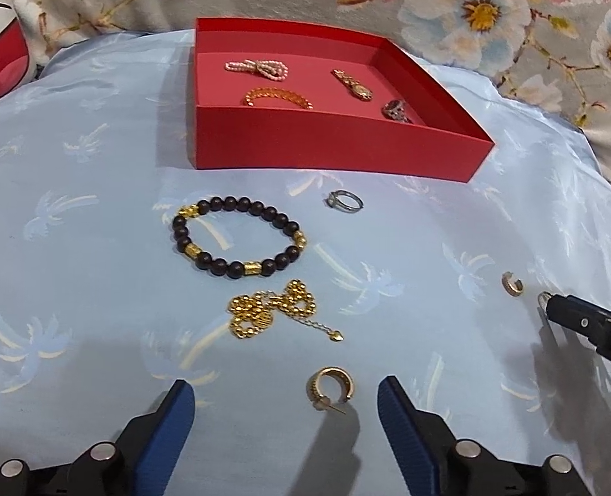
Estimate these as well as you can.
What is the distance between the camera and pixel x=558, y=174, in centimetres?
36.1

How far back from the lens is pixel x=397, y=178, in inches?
10.3

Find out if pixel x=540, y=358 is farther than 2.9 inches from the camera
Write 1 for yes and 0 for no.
1

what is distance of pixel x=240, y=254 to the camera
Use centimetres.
17.2

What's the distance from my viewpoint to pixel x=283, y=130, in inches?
8.3

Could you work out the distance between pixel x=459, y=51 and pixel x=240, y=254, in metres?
0.537

